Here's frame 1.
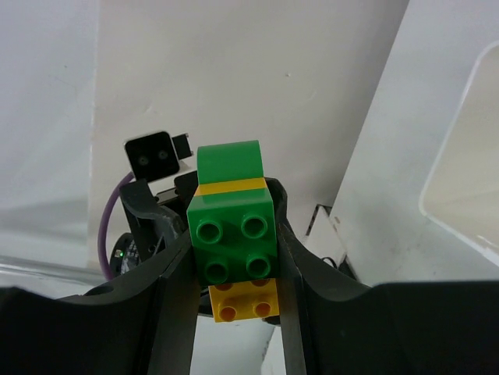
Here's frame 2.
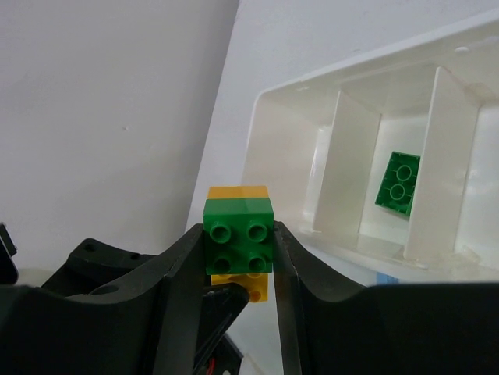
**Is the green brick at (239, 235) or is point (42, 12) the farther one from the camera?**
Point (42, 12)

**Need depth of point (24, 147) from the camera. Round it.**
About 59 centimetres

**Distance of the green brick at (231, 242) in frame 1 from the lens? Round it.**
About 12 centimetres

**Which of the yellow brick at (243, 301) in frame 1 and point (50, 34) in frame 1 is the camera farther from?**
Point (50, 34) in frame 1

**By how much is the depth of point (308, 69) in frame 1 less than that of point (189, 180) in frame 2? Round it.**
14 centimetres

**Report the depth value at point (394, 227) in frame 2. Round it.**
About 27 centimetres

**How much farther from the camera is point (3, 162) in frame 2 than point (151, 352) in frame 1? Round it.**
51 centimetres

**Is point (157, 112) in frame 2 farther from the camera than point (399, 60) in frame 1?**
Yep

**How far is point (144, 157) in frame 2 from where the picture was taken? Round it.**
About 71 centimetres

